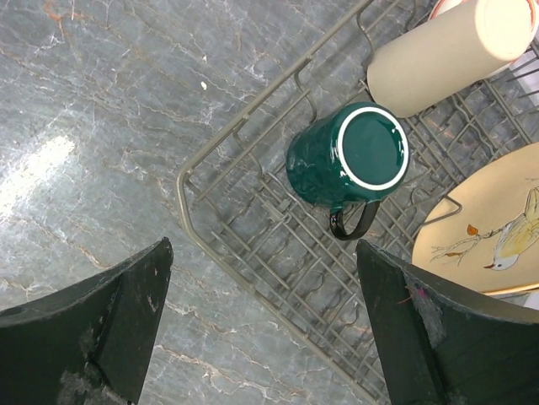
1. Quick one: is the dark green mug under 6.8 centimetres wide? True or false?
False
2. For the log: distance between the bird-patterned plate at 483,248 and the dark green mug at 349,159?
17.3 centimetres
